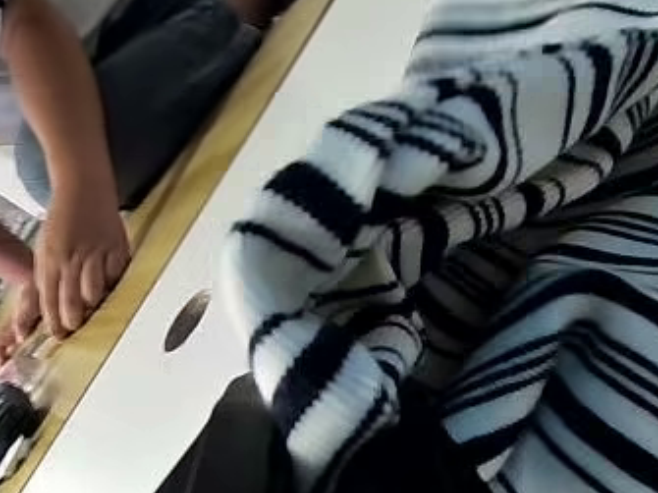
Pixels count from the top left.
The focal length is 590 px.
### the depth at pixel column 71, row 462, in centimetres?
39.1 centimetres

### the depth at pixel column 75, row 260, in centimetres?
64.9 centimetres

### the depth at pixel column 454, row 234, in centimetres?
9.0 centimetres

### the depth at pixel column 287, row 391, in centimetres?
6.4 centimetres

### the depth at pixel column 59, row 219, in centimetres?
67.0 centimetres

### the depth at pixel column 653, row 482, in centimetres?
8.5 centimetres

